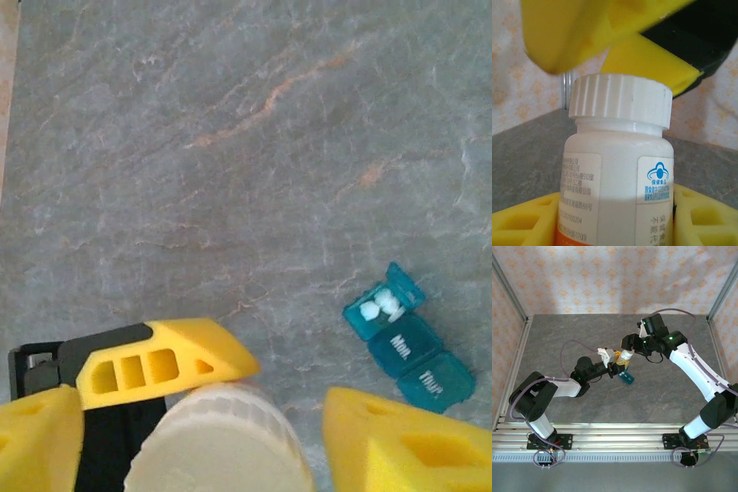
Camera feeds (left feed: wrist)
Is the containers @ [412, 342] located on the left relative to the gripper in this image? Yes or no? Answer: no
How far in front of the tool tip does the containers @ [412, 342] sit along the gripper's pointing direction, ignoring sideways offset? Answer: approx. 14.7 cm
